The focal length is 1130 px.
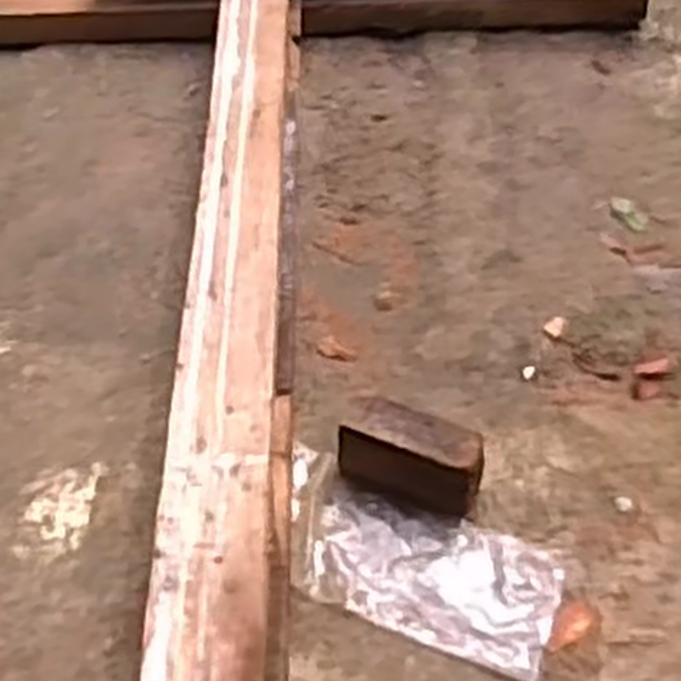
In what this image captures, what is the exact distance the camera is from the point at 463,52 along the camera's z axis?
1138 mm

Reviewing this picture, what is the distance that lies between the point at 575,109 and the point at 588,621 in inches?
20.52

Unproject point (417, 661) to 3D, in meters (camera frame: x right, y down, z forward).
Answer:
(0.050, 0.204, 0.752)

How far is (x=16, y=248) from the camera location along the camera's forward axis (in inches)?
39.50

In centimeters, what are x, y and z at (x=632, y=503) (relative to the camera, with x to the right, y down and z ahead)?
(20.5, 11.3, 81.2)

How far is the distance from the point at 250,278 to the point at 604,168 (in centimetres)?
41.5

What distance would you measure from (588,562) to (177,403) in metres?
0.302

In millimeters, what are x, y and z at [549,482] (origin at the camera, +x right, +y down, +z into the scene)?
(150, 101, 828)

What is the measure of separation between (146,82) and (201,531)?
0.620 metres

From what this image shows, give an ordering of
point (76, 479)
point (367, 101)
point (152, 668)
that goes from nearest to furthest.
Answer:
point (152, 668) → point (76, 479) → point (367, 101)

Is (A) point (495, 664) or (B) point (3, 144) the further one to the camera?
(B) point (3, 144)

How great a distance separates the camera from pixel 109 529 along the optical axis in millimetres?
813

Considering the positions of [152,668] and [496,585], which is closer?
[152,668]

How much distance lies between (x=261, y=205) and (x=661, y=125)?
1.487 feet

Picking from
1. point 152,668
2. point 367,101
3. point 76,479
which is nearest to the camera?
point 152,668

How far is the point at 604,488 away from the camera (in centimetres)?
82.2

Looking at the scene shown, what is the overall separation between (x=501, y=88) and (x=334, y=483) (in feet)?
1.572

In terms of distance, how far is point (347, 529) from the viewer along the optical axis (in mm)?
807

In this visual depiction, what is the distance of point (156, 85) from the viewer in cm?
111.8

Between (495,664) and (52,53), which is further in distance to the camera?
(52,53)

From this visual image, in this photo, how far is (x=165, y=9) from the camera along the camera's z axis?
1173 millimetres

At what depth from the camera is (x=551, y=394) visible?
0.884 meters

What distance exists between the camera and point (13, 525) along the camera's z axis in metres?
0.812
